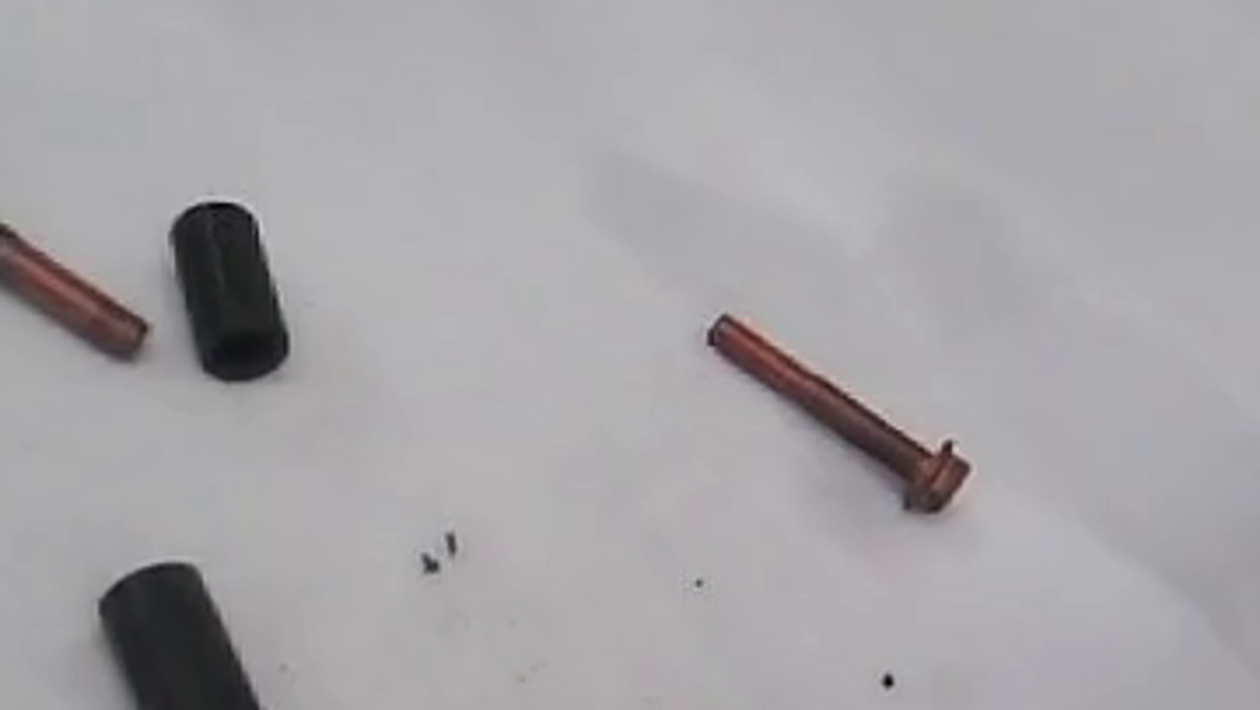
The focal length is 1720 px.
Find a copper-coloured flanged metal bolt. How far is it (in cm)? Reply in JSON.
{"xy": [929, 473], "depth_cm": 41.4}
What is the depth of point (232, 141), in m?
0.376
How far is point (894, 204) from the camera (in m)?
0.503
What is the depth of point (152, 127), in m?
0.366
